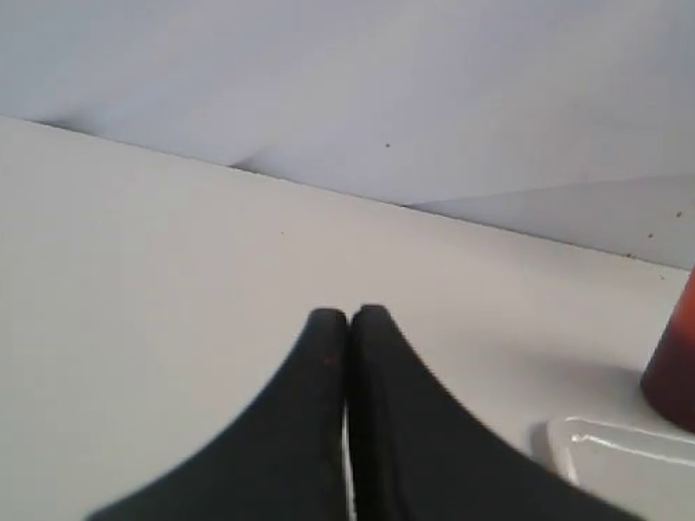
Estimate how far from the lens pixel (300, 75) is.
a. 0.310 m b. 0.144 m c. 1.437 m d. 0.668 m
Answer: d.
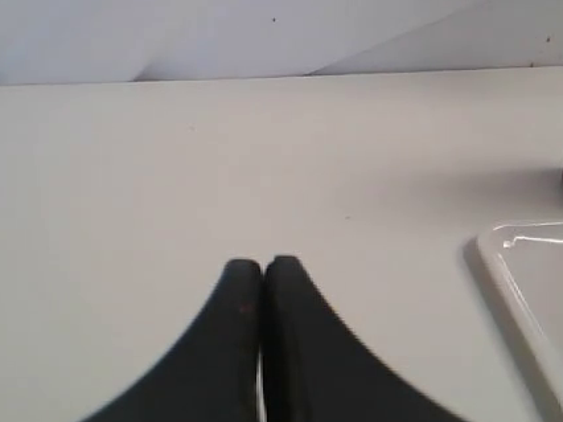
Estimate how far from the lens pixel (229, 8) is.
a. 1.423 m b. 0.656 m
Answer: b.
